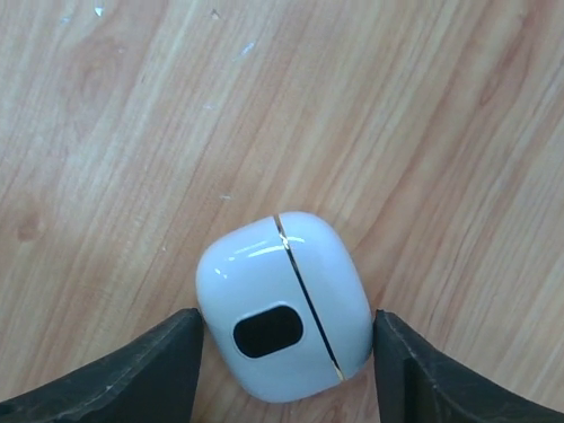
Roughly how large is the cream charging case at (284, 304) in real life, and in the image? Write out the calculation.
Actual size ~ 5.1 cm
Edge pixels: (249, 224), (322, 389)
Apparent size = sqrt((322 - 249)**2 + (389 - 224)**2) = 180 px
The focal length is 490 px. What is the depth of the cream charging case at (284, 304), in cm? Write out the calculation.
Distance = focal length * actual size / apparent size = 490 * 5.1 / 180 = 13.9 cm
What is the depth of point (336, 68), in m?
0.138
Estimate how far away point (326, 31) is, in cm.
13.5
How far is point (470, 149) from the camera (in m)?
0.146
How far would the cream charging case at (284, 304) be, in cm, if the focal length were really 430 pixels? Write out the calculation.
Distance = focal length * actual size / apparent size = 430 * 5.1 / 180 = 12.2 cm
